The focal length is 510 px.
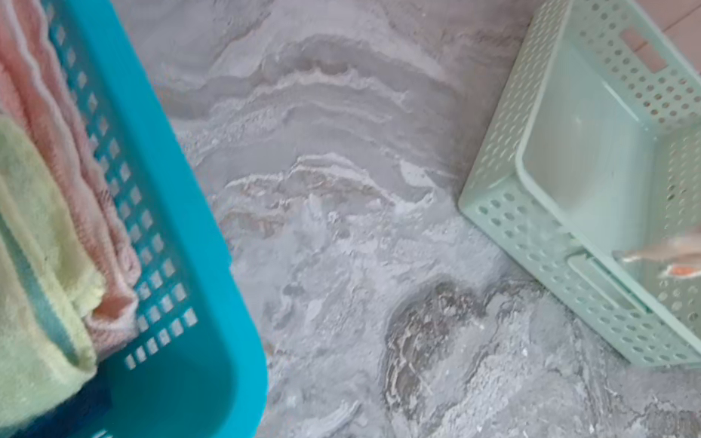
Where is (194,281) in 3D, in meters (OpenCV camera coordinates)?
(-0.060, 0.022, 0.203)

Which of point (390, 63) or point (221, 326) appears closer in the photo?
point (221, 326)

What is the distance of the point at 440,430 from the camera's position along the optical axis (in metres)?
0.35

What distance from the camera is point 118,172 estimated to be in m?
0.22

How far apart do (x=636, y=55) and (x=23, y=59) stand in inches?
23.52

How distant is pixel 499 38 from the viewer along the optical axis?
0.53m

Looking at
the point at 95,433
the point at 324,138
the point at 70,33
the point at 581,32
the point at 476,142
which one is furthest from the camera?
the point at 581,32

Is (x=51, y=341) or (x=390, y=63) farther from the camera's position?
(x=390, y=63)

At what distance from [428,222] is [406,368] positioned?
0.11m

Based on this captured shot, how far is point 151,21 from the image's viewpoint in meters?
0.35

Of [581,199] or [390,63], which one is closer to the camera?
[390,63]

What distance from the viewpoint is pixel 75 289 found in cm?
20.8

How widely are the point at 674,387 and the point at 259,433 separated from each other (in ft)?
1.38

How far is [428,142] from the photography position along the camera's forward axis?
1.415ft

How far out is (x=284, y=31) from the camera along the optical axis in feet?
1.30

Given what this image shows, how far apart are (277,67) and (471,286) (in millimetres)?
220

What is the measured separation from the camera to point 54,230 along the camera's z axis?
0.692ft

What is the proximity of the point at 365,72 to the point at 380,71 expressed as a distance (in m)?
0.02

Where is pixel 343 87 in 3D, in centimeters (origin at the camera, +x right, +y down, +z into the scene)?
(-0.4, -10.0, 40.7)

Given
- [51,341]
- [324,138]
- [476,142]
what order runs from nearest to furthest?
[51,341] → [324,138] → [476,142]

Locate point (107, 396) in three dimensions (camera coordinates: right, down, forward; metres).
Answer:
(-0.114, 0.079, 0.255)

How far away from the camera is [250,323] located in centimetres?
20.4

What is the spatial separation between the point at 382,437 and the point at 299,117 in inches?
8.45
